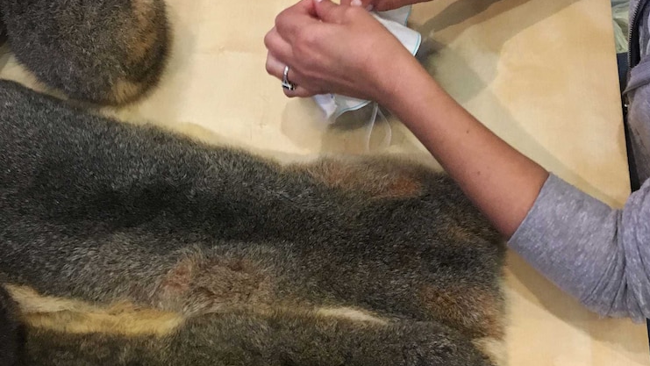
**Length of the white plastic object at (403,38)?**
around 12.4cm

